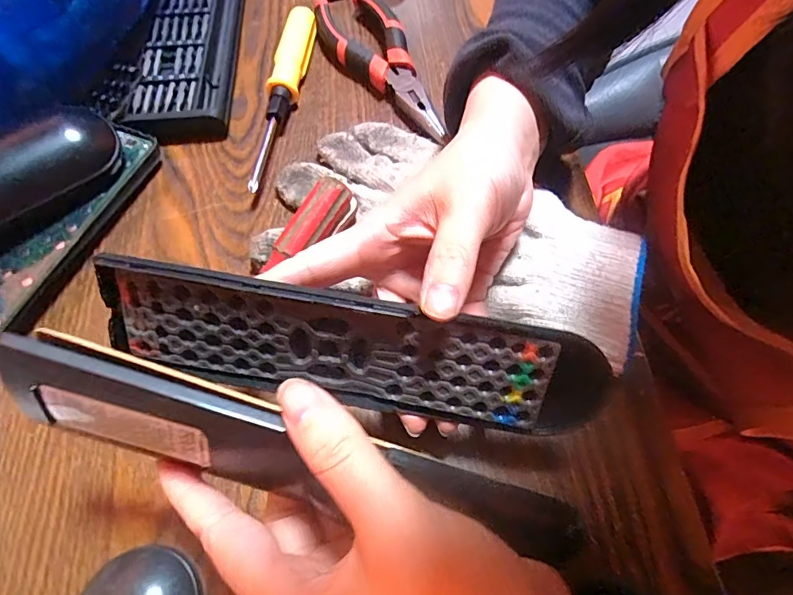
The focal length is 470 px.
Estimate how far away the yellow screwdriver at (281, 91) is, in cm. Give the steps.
Opposite edges: (306, 7), (252, 200)
True span parallel to the image plane ~ 12.9 cm
Apparent span = sqrt((306 - 252)**2 + (200 - 7)**2) = 200 px
Depth = focal length * true span / apparent span = 470 * 12.9 / 200 = 30.3 cm
